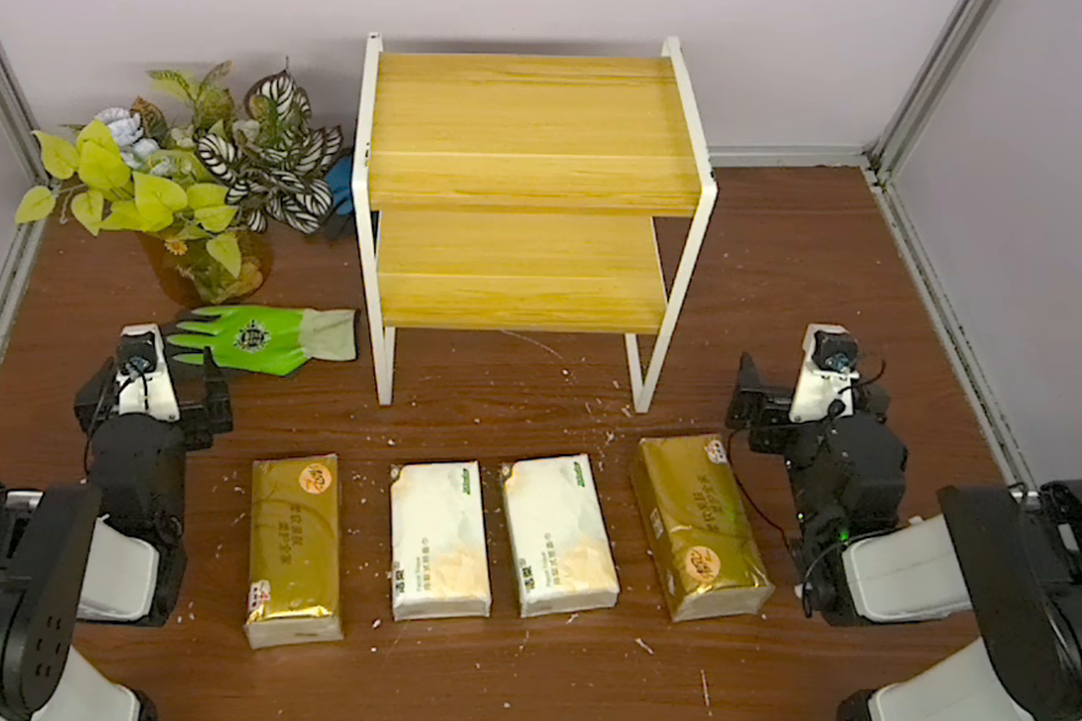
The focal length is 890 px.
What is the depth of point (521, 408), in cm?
99.2
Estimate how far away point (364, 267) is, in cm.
80.2
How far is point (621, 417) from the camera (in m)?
0.984
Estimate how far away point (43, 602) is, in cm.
47.0
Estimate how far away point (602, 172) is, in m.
0.763
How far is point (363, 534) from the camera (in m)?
0.902
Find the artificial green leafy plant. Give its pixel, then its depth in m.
(199, 157), 0.845 m
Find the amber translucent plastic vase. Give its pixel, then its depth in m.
(194, 266), 1.029 m
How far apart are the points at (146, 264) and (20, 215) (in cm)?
18.1
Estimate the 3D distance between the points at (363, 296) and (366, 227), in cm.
10.0
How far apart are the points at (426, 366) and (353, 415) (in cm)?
10.2
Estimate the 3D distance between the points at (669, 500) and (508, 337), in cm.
27.5
